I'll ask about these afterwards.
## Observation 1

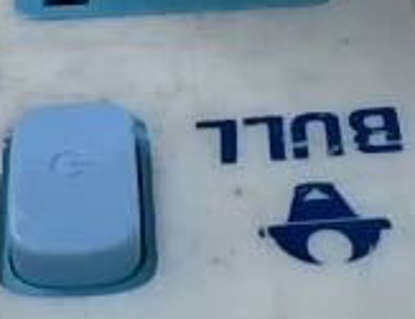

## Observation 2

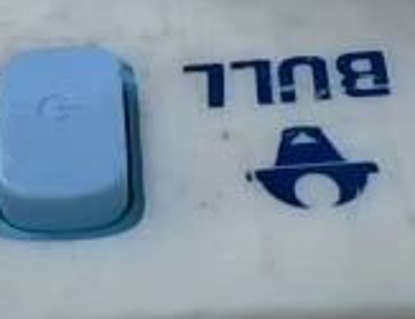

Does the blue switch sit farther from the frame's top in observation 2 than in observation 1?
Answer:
No.
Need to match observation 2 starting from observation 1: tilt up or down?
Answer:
Down.
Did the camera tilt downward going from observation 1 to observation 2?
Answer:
Yes.
